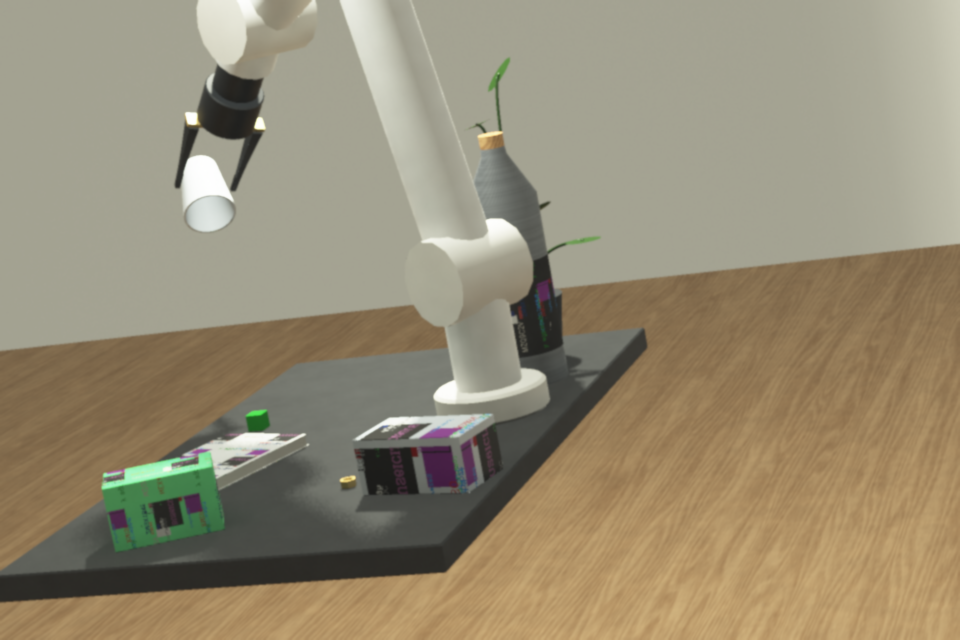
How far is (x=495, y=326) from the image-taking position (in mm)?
2546

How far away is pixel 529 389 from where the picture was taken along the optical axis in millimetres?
2545

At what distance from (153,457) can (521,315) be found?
3.48m

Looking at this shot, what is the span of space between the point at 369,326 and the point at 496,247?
4.72 meters

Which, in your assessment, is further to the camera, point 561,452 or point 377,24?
point 561,452

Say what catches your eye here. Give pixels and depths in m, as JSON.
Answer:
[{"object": "cup", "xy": [205, 197], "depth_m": 2.964}]

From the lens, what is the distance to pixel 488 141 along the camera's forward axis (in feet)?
8.69

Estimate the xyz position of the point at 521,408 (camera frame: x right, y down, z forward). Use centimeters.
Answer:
(4.8, 10.3, 254.0)

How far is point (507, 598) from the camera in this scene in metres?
4.33

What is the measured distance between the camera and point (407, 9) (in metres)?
2.54

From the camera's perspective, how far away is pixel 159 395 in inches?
266.36

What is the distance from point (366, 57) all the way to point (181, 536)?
0.61m

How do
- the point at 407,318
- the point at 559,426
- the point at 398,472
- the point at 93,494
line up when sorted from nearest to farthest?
the point at 398,472 → the point at 559,426 → the point at 93,494 → the point at 407,318

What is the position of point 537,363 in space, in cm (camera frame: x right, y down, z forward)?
(7.0, 5.3, 267.6)

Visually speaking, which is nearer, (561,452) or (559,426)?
(559,426)

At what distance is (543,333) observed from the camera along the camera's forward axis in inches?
105.25

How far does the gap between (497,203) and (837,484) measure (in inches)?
87.30

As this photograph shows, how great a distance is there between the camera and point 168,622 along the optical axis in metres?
4.56
